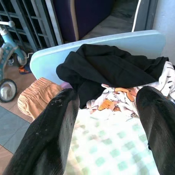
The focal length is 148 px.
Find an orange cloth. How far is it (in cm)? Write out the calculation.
Pixel: (35, 99)
Edge pixels: (22, 112), (51, 81)
Size in the image = √((51 - 22)² + (112 - 81)²) = 42 px
Real size ≈ 9.0 cm
Distance from the camera = focal length · real size / size in the image = 148 · 9.0 / 42 = 31.7 cm
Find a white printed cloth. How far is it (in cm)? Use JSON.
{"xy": [126, 99], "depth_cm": 27.3}
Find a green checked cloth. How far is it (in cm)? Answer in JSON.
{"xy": [108, 146], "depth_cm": 24.3}
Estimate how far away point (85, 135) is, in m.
0.274
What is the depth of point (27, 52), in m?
1.262
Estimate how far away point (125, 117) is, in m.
0.277
